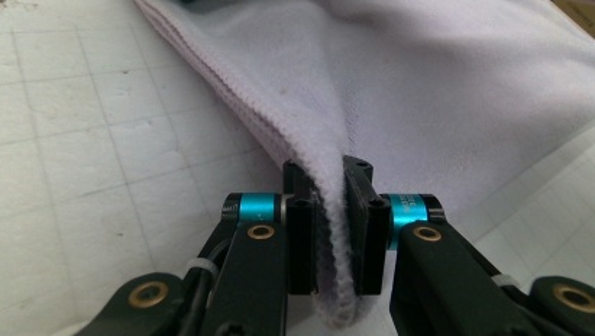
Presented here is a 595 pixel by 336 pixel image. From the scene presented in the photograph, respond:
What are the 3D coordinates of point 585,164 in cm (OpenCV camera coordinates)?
(18.6, -0.2, 20.3)

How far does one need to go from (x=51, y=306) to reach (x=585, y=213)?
24.3 cm

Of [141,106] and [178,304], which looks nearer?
[178,304]

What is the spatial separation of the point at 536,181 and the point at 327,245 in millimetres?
153

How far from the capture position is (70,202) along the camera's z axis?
0.299 ft

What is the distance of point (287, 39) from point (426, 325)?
0.423ft

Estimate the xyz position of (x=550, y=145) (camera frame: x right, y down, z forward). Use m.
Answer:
(0.157, -0.014, 0.195)

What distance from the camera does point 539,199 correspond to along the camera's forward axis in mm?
168

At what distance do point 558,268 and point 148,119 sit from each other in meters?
0.190

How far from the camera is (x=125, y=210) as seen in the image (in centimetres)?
9.5

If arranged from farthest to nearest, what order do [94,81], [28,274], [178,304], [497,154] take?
[497,154] → [94,81] → [28,274] → [178,304]

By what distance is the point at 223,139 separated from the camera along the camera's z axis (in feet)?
0.394

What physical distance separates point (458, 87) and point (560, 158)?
0.083 m

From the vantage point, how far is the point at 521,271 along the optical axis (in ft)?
0.452

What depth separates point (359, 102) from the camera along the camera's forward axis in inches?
5.99

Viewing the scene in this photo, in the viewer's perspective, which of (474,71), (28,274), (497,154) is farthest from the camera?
(474,71)

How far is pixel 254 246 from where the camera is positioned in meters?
0.065

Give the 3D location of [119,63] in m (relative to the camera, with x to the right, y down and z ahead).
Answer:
(-0.070, -0.041, 0.121)

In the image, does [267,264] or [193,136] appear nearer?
[267,264]

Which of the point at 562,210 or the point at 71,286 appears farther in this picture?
the point at 562,210

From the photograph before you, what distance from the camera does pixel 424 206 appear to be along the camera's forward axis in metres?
0.081

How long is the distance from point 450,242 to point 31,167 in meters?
0.117

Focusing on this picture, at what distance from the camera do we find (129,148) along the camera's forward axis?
106 millimetres
